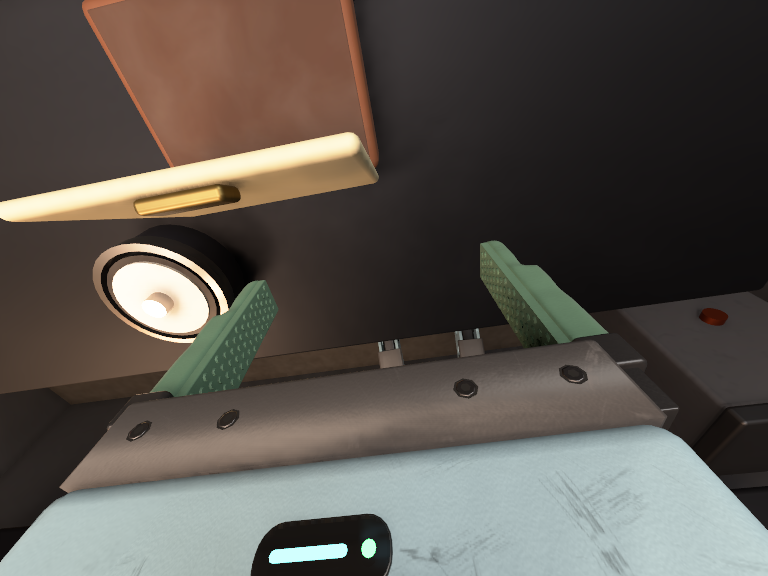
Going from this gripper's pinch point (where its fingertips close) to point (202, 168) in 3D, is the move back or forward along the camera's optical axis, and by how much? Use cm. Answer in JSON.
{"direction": "back", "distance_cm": 2.7}

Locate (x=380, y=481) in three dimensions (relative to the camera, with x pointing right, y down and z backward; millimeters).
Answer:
(-1, 30, -45)

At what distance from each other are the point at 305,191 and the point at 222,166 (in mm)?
99

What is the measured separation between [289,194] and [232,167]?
0.099m

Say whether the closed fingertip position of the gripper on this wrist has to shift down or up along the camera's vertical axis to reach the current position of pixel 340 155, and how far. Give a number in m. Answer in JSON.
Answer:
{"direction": "up", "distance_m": 0.051}

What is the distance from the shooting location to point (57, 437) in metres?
1.635

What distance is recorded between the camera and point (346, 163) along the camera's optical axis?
13.8 centimetres

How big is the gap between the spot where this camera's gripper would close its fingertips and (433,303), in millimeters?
259

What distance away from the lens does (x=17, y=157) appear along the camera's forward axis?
0.286m

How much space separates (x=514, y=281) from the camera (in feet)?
0.359

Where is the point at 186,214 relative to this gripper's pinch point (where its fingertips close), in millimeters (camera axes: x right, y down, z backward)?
(-155, -55, -82)

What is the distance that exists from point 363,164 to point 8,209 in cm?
16.6

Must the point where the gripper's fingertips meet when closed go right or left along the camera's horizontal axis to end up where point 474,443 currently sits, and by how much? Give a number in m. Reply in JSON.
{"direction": "right", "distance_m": 0.021}

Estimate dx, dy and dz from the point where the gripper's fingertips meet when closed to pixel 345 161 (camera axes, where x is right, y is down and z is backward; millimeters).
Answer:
(-12, -53, 20)

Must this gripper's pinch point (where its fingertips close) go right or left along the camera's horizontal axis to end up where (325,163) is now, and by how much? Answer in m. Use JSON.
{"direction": "left", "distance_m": 0.020}

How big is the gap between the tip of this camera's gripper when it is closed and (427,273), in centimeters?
22.8

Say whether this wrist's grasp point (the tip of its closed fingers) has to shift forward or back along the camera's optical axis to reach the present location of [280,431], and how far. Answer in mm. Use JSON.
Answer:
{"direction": "back", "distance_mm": 96}

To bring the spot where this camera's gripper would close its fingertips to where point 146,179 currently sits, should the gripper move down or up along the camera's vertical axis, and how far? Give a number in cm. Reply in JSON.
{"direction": "up", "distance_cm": 4.3}

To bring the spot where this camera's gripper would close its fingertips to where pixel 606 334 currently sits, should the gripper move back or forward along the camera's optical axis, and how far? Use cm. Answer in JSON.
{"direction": "back", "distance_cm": 7.5}

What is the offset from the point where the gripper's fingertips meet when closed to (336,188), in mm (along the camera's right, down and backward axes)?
(-33, -76, -85)
